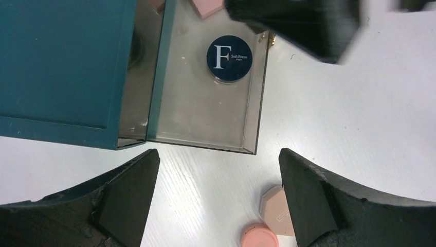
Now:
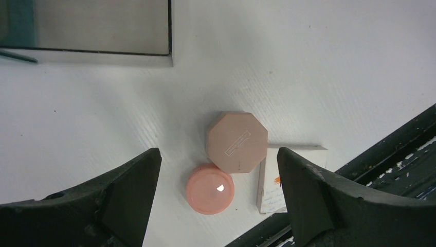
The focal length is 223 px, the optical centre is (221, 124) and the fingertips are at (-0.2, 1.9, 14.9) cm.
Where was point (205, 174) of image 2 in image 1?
[258, 232]
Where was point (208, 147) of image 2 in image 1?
[264, 212]
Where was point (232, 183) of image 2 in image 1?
[277, 242]
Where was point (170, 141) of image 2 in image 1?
[234, 201]
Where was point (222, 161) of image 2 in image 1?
[273, 224]
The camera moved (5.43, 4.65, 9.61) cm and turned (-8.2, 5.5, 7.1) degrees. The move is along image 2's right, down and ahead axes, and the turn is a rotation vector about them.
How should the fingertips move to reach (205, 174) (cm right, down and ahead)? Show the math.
Same point in image 1: (258, 232)
Lens distortion: small
Without the rotation = (258, 232) rotated by (8.2, -5.5, -7.1) degrees = (245, 190)
Shift in x = 245 - 205 = 40 px
Pixels from centre = 245 - 221 = 24 px
Depth = (focal length × move right - pixels from centre × move ahead) / shift = (223 × 5.43 - 24 × 9.61) / 40 = (1210.89 - 230.64) / 40 = 980.25 / 40 = 24.5 cm
Right of the camera = (x - centre x) × depth / focal length = (205 - 221) × 24.5 / 223 = -1.8 cm
Down from the camera = (y - centre y) × depth / focal length = (174 - 124) × 24.5 / 223 = 5.5 cm
Offset = (right, down, depth) - fingertips = (-1.8, 5.5, 24.5) - (-0.2, 1.9, 14.9) = (-1.6, 3.6, 9.6) cm
Between the fingers? no
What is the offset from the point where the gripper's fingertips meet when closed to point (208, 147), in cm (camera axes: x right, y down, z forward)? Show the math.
Same point in image 1: (264, 212)
Lens distortion: small
Without the rotation = (264, 212) rotated by (8.2, -5.5, -7.1) degrees = (249, 172)
Shift in x = 249 - 208 = 41 px
Pixels from centre = 249 - 221 = 28 px
Depth = (focal length × move right - pixels from centre × move ahead) / shift = (223 × 5.43 - 28 × 9.61) / 41 = (1210.89 - 269.08) / 41 = 941.81 / 41 = 23.0 cm
Right of the camera = (x - centre x) × depth / focal length = (208 - 221) × 23.0 / 223 = -1.3 cm
Down from the camera = (y - centre y) × depth / focal length = (147 - 124) × 23.0 / 223 = 2.4 cm
Offset = (right, down, depth) - fingertips = (-1.3, 2.4, 23.0) - (-0.2, 1.9, 14.9) = (-1.1, 0.5, 8.1) cm
Between the fingers? no
